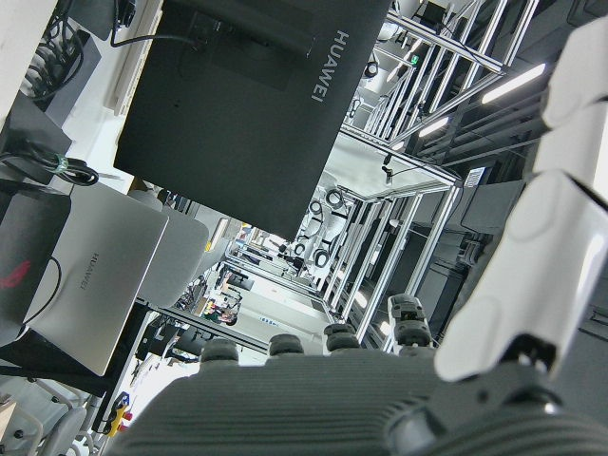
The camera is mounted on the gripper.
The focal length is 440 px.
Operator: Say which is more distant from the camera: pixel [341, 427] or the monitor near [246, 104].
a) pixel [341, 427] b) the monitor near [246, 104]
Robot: b)
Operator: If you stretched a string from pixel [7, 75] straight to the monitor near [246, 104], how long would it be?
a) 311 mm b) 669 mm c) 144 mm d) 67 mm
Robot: a)
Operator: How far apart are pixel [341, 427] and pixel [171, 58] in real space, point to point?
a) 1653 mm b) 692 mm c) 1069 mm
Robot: b)
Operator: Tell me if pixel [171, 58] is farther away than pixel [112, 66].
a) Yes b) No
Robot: b)
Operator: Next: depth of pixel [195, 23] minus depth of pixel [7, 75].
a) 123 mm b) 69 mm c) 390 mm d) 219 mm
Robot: d)
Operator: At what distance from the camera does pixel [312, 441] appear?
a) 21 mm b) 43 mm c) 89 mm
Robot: c)
